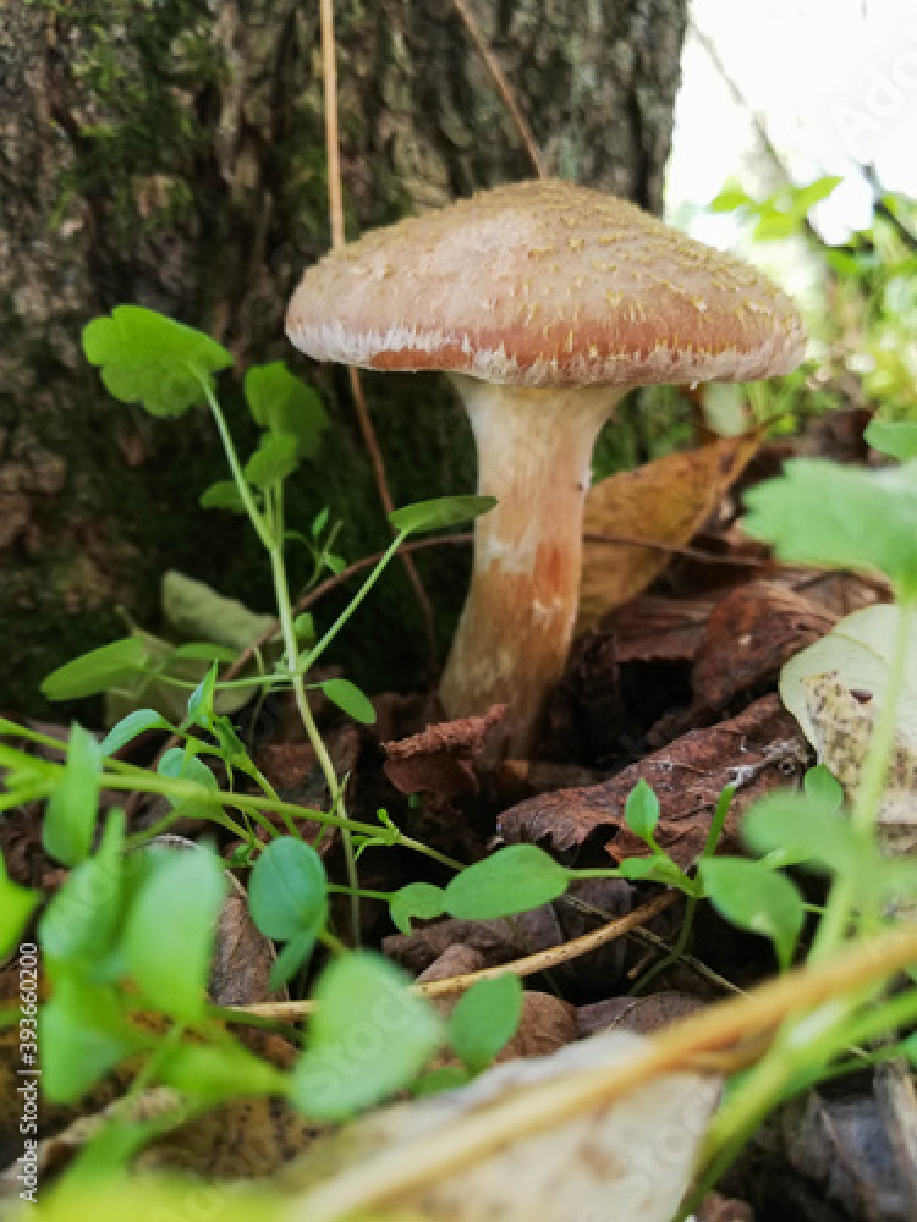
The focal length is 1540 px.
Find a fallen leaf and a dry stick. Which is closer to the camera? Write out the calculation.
Fallen leaf: pixel (676, 790), depth ~ 19.7 cm
Dry stick: pixel (502, 969), depth ~ 17.5 cm
Depths: 17.5 < 19.7
Closer: dry stick
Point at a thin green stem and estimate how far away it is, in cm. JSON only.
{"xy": [314, 729], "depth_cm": 19.5}
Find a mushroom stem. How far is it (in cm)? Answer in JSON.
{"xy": [524, 551], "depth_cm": 24.5}
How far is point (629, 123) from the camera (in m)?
0.28
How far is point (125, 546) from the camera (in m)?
0.26
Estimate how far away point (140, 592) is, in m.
0.26
